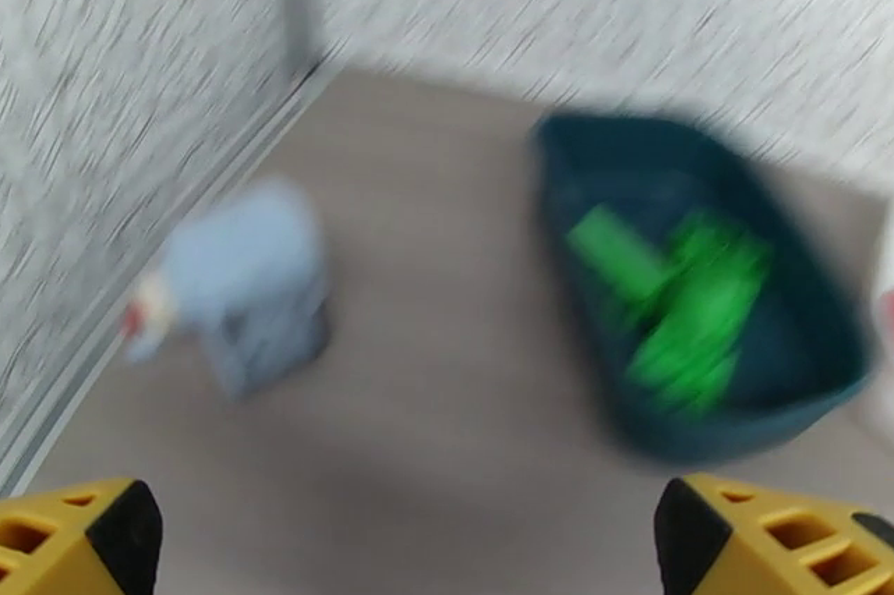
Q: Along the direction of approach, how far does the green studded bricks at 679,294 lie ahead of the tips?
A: 18.0cm
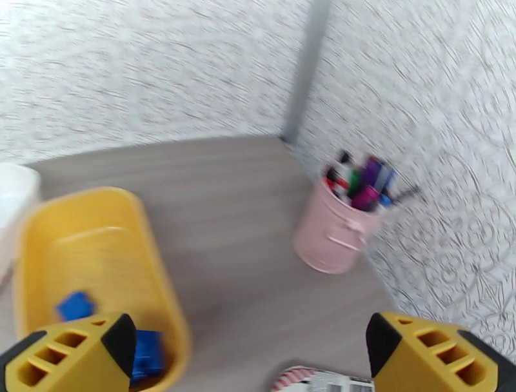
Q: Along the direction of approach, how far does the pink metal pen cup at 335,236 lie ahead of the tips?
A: 18.8cm
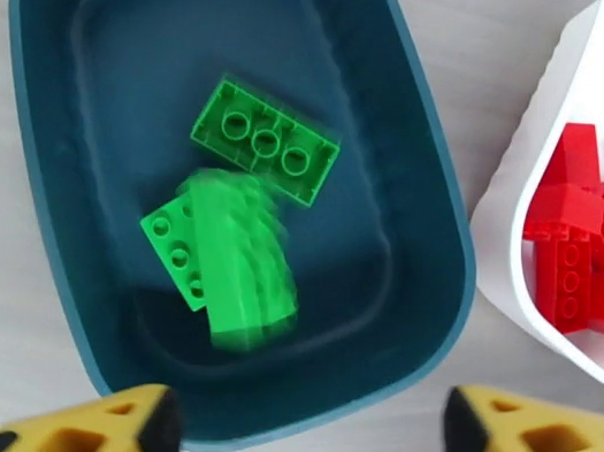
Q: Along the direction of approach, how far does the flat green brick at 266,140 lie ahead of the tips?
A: 14.5cm
